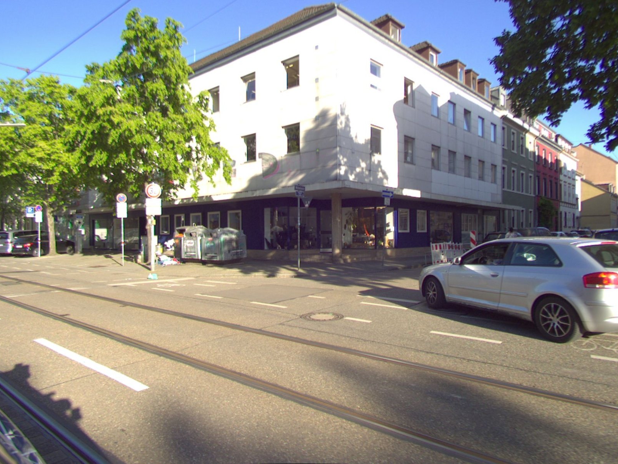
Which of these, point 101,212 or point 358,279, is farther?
point 101,212

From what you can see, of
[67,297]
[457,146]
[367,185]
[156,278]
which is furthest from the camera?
[457,146]

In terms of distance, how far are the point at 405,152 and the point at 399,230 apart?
15.6 feet

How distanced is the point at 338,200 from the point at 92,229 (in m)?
25.7

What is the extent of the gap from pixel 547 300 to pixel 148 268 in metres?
16.6

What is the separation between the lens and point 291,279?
45.4ft

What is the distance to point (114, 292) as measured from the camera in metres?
10.2

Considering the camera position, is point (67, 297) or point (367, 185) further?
point (367, 185)

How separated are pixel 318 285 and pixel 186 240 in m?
8.87

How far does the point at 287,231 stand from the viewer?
19.4 meters

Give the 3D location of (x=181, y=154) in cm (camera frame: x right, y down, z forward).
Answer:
(-537, -315, 1613)

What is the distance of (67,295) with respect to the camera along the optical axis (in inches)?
387

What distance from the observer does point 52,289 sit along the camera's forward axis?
36.2ft

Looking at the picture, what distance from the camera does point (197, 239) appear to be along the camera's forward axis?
1750 centimetres

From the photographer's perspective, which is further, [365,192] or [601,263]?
[365,192]

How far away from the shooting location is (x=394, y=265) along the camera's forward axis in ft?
59.1

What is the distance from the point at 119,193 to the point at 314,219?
36.7 feet

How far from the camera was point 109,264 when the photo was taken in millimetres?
20972

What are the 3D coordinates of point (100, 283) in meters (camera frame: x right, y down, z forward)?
(-6.88, 1.66, 12.58)

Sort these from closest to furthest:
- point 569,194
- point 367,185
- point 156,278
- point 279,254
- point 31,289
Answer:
point 31,289 → point 156,278 → point 367,185 → point 279,254 → point 569,194

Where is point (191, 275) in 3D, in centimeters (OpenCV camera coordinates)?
(-451, 161, 1472)

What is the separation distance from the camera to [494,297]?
6231 millimetres

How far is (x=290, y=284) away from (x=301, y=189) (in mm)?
4736
